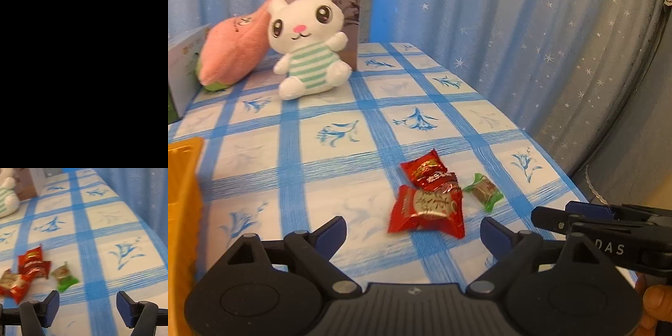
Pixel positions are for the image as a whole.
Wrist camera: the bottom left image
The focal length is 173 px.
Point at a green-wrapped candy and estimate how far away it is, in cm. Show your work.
Position in the image: (64, 276)
Endpoints: (56, 268), (69, 287)
Size in the image = √((69 − 56)² + (287 − 268)²) = 23 px
True size ≈ 3.1 cm
Distance = focal length × true size ÷ size in the image = 173 × 3.1 ÷ 23 = 23.3 cm
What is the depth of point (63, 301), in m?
0.212
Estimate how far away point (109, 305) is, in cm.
19.8
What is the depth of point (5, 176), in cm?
36.0
